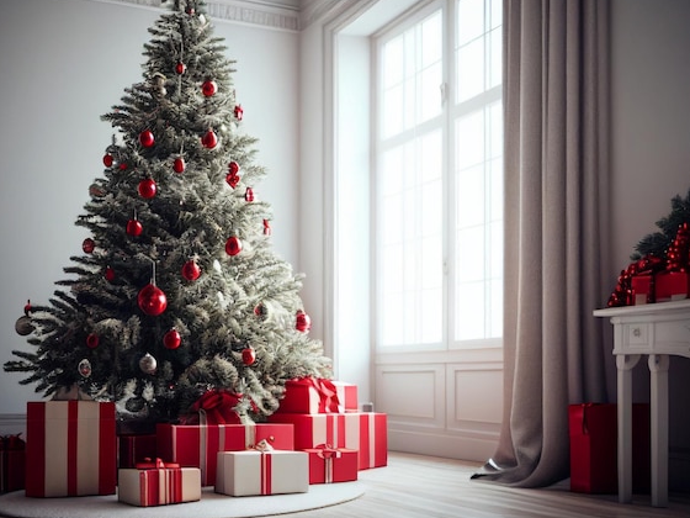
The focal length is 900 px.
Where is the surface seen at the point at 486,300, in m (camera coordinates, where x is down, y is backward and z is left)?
(0.25, -5.36, -0.84)

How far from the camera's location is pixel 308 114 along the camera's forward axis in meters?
7.03

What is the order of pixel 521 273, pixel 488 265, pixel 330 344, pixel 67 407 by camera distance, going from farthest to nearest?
pixel 330 344
pixel 488 265
pixel 521 273
pixel 67 407

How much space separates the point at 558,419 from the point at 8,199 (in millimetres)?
4024

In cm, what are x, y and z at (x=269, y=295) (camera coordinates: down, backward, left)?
(18, -452, 38)

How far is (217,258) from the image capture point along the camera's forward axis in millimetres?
4386

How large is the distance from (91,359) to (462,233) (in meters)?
2.49

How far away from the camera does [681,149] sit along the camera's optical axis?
369 centimetres

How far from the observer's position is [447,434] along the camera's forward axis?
554 centimetres

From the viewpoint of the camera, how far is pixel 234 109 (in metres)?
4.70

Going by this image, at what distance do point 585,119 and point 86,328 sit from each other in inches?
97.1

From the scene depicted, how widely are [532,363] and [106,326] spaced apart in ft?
6.47

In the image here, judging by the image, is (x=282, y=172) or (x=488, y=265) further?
(x=282, y=172)

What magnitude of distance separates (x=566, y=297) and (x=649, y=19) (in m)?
1.27

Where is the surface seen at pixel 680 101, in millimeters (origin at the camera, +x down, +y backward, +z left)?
(-650, -3715, -1390)

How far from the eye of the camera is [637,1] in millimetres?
3955

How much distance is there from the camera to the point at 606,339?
396 centimetres

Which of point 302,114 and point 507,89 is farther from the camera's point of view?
point 302,114

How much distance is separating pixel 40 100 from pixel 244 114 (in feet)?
4.89

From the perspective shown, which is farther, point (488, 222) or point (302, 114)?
point (302, 114)

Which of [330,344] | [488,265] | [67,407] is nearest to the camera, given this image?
[67,407]

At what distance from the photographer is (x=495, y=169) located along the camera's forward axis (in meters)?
5.33

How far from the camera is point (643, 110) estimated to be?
390 centimetres
